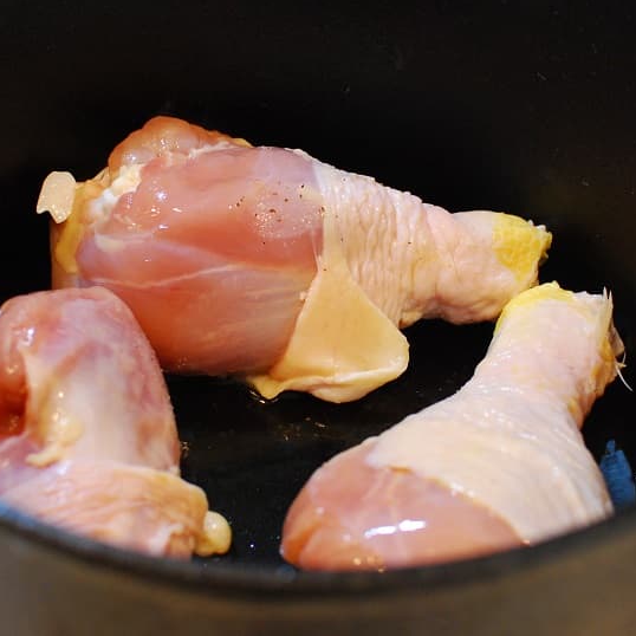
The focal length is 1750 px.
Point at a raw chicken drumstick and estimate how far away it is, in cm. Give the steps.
Position in the image: (278, 259)
Endpoints: (37, 209), (533, 284)
Apparent span = sqrt((533 - 37)^2 + (284 - 209)^2) = 502 px
True span ≈ 14.1 cm
Depth = focal length * true span / apparent span = 1750 * 14.1 / 502 = 49.2 cm
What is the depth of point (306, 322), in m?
0.491
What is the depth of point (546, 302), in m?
0.493
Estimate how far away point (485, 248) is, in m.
0.502
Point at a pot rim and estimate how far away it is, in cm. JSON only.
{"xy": [222, 571], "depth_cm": 33.7}
